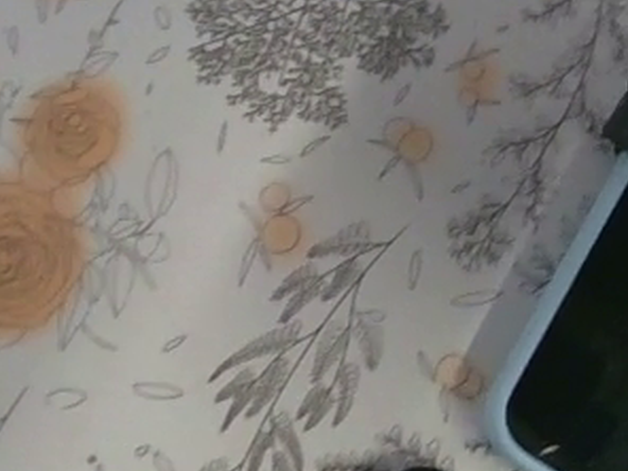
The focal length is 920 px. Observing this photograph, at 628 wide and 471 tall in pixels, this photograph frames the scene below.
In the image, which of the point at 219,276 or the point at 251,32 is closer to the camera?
the point at 219,276

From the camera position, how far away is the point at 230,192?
26.3cm

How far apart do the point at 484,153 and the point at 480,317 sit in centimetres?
4.8

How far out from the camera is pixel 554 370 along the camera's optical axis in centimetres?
24.7

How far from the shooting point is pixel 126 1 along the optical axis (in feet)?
0.91

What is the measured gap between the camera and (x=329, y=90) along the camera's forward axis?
273mm

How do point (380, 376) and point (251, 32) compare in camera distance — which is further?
point (251, 32)

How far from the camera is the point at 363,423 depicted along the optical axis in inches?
9.77

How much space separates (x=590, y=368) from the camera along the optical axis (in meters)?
0.25

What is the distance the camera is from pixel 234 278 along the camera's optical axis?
0.26 meters

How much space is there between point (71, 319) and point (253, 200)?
61mm

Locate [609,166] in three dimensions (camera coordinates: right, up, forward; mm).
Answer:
(85, 20, 273)

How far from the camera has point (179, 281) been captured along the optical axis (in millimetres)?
255

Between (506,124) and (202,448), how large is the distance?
12.8 cm

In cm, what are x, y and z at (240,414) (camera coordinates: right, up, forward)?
(-2.0, -4.8, 24.6)

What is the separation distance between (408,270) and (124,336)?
0.08 m

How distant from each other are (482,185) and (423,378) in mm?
59

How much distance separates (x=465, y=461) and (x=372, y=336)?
0.04 meters

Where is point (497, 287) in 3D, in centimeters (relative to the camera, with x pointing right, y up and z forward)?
(5.1, -1.5, 26.1)

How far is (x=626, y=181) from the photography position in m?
0.27
